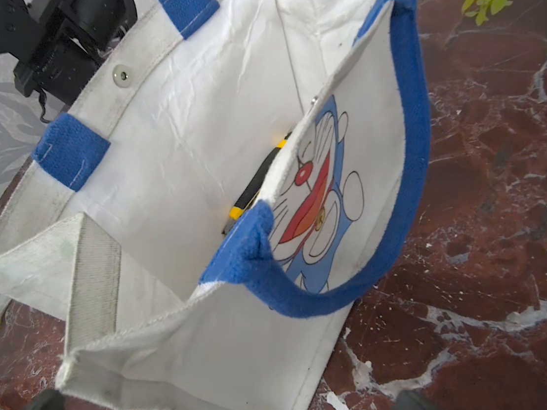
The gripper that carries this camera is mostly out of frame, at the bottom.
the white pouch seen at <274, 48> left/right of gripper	right
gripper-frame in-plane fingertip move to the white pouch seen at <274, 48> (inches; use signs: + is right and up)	(1.7, 3.1)
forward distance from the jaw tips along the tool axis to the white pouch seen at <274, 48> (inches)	11.3
